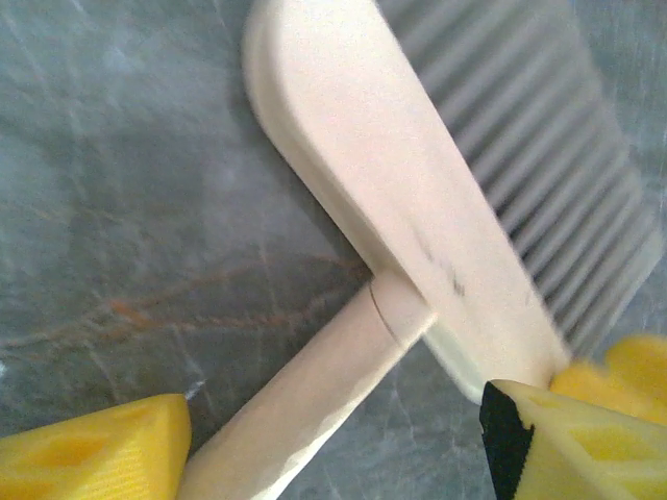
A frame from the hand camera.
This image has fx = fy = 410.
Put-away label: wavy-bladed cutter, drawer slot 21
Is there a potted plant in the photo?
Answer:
No, there is no potted plant in the photo.
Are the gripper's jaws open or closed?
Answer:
Open
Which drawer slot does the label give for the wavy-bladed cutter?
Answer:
Slot 21
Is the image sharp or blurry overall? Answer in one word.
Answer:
Blurry
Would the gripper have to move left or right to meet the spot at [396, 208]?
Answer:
Looks like right.
